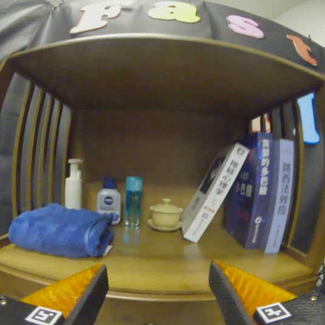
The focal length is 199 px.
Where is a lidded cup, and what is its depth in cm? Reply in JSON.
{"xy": [166, 214], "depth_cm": 45.8}
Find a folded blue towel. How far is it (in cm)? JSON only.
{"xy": [61, 230], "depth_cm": 27.7}
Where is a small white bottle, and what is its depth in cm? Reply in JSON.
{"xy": [109, 201], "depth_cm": 48.9}
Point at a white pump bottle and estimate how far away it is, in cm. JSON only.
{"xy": [73, 184], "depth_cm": 46.9}
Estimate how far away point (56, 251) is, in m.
0.266
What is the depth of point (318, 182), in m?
0.638
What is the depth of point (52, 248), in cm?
26.4
